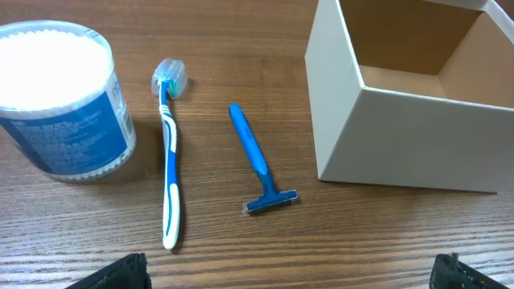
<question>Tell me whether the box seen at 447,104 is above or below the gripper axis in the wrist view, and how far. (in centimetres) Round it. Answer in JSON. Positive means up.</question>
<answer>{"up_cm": 2}</answer>
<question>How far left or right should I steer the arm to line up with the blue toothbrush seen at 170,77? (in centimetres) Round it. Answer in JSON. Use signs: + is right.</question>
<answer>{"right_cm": -11}</answer>
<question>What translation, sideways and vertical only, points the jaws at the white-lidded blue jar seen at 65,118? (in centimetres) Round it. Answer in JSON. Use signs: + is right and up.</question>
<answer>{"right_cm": -13, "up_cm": 2}</answer>
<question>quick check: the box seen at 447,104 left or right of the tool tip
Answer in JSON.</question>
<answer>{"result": "right"}</answer>
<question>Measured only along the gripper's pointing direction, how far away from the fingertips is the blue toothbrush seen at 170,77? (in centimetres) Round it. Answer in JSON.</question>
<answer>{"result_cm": 21}</answer>
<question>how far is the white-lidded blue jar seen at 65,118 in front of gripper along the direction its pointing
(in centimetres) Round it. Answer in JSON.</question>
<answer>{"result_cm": 10}</answer>
